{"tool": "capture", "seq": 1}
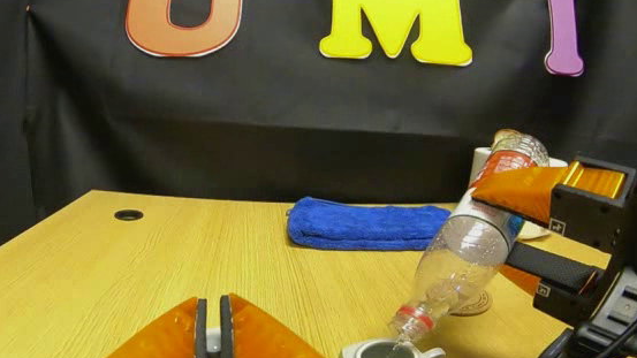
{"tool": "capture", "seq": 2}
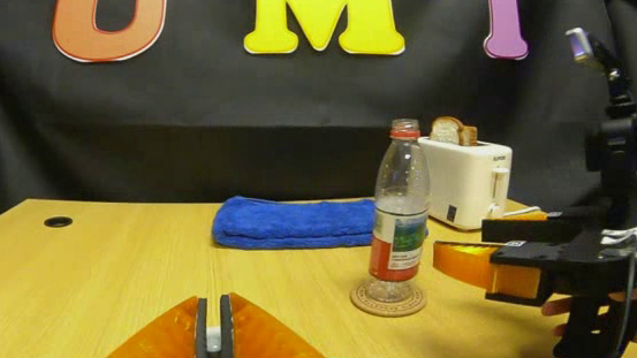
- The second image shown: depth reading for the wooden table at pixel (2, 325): 22.1 centimeters
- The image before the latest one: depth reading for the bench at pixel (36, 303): 26.3 centimeters
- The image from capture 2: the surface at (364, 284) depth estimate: 42.2 centimeters
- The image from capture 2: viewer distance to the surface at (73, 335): 24.8 centimeters
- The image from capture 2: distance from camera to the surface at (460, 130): 63.1 centimeters
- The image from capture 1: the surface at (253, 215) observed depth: 65.1 centimeters
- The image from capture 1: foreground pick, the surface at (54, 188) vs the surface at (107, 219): the surface at (107, 219)
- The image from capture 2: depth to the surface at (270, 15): 66.7 centimeters
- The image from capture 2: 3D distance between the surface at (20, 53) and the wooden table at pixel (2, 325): 69.5 centimeters
